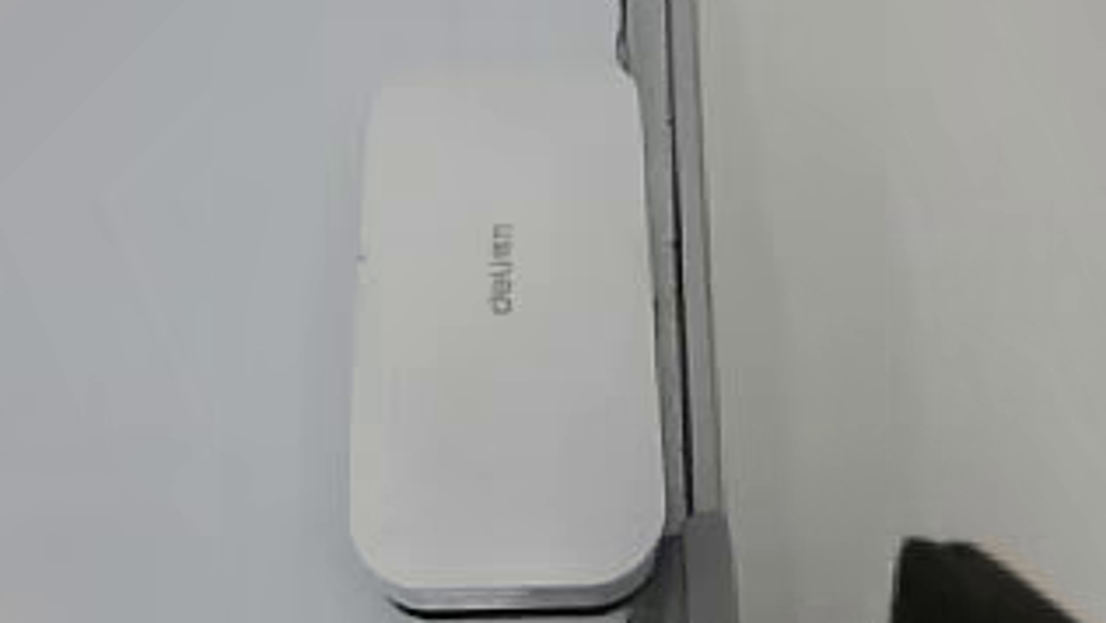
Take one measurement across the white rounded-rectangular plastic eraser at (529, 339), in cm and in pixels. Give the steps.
True size ≈ 6.2 cm
Opposite edges: (355, 346), (653, 335)
Size in pixels = √((653 − 355)² + (346 − 335)²) = 298 px
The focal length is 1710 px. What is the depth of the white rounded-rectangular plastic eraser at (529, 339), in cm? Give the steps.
Depth = focal length × true size / size in pixels = 1710 × 6.2 / 298 = 35.6 cm
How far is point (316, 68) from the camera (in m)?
0.44
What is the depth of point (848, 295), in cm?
39.4
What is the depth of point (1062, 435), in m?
0.37
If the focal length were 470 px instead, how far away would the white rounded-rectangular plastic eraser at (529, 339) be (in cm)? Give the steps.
Depth = focal length × true size / size in pixels = 470 × 6.2 / 298 = 9.8 cm
